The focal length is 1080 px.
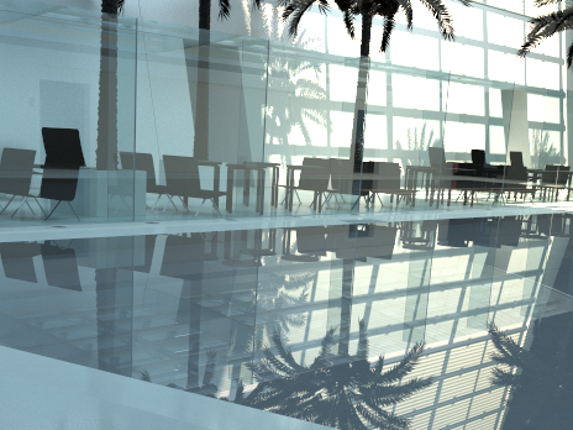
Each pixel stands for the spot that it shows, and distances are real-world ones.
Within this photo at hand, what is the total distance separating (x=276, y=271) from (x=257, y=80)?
6.67 m

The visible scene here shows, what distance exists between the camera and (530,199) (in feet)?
84.0

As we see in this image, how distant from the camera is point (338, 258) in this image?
12.6 meters

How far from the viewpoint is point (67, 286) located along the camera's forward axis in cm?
929

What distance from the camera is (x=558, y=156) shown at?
87.1 ft

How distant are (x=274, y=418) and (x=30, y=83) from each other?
9454mm

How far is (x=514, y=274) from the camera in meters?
12.1

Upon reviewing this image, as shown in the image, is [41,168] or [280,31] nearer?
[41,168]

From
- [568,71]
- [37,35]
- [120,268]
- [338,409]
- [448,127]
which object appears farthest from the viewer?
[568,71]

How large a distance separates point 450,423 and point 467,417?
0.19 metres

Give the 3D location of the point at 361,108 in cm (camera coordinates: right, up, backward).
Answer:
(130, 179, -1964)

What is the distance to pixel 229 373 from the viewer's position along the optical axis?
20.4 feet

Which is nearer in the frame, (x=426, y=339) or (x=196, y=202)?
(x=426, y=339)

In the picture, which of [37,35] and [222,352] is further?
[37,35]

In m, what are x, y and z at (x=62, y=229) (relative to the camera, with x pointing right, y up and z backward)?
(-2.81, -0.19, -13.82)

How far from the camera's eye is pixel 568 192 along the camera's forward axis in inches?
1075

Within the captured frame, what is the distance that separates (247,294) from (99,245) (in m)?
3.69

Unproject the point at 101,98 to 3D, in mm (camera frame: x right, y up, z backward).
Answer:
(-2413, 1472, -14763)

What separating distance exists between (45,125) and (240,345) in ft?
25.2

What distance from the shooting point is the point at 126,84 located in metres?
15.1

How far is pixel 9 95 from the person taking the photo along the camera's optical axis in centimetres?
1356

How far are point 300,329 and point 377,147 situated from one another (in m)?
12.6

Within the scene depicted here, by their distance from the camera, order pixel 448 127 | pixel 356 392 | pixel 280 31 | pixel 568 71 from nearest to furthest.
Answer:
pixel 356 392, pixel 448 127, pixel 280 31, pixel 568 71
